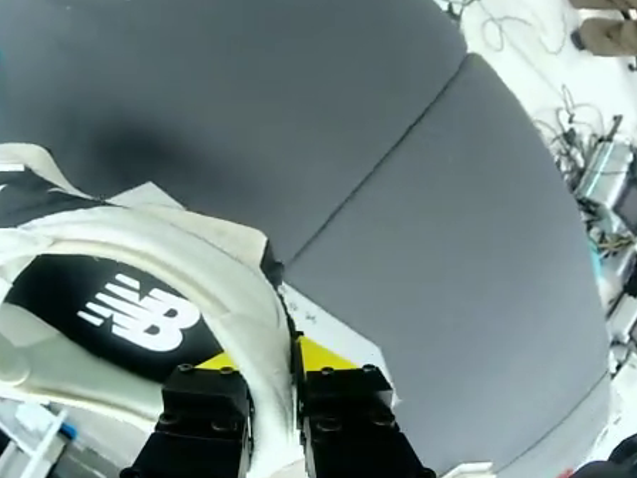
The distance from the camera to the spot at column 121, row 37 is 0.235 m.
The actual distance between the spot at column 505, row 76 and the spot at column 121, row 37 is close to 1.373 m.
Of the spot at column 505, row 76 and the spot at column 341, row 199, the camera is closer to the spot at column 341, row 199.
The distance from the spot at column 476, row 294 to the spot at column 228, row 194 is 0.365 m.
